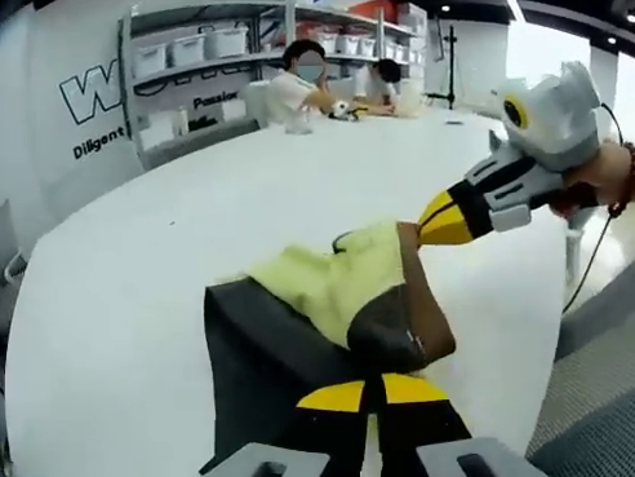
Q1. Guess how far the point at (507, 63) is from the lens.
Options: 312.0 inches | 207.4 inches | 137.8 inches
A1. 137.8 inches

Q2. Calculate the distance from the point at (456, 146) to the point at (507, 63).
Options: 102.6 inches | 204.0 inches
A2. 204.0 inches

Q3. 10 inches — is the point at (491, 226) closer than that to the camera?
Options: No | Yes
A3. Yes

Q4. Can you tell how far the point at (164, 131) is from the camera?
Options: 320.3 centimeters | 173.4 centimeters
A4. 173.4 centimeters

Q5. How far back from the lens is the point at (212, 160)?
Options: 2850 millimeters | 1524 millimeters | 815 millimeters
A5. 815 millimeters

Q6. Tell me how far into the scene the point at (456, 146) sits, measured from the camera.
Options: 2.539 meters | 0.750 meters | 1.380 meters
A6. 0.750 meters

